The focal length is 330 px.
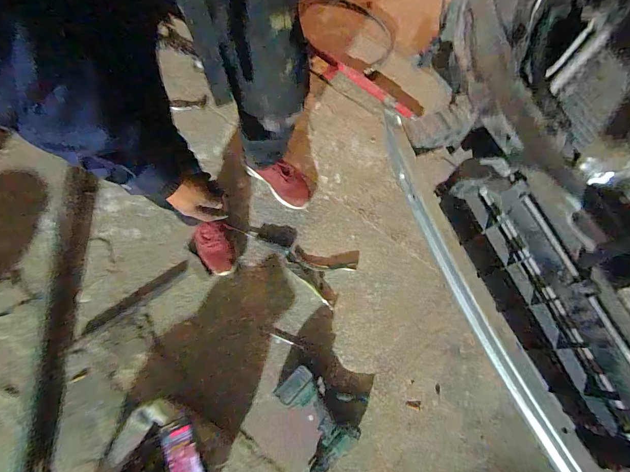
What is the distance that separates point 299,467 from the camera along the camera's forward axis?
82.7 cm

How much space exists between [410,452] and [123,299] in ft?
2.970

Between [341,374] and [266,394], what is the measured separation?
0.688ft

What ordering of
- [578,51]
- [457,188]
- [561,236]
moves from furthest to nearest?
[457,188], [561,236], [578,51]

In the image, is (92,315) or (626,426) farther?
(92,315)

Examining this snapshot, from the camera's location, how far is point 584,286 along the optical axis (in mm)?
524

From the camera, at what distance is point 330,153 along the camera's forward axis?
1.163 m

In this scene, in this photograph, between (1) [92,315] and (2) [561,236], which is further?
(1) [92,315]

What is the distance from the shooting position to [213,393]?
87.1cm

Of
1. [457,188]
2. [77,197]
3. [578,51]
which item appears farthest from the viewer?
[77,197]

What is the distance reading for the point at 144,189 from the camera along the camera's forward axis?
0.497 metres

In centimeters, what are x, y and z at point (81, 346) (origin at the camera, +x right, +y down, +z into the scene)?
(-64.4, 30.7, 88.3)

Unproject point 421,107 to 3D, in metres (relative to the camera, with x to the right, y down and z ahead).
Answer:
(0.405, -0.492, 1.280)

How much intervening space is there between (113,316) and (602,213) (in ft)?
3.659

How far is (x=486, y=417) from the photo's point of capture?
888 mm

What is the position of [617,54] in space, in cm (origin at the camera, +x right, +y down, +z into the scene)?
(38.7, -23.3, 43.7)

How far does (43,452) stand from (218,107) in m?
1.135

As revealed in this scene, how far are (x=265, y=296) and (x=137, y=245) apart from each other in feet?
1.418

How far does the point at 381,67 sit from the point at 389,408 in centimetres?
125.6

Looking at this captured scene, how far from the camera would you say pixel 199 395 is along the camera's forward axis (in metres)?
0.862

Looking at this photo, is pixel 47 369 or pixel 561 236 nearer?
pixel 561 236

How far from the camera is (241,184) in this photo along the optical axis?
110.0 cm

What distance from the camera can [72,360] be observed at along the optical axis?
0.865m
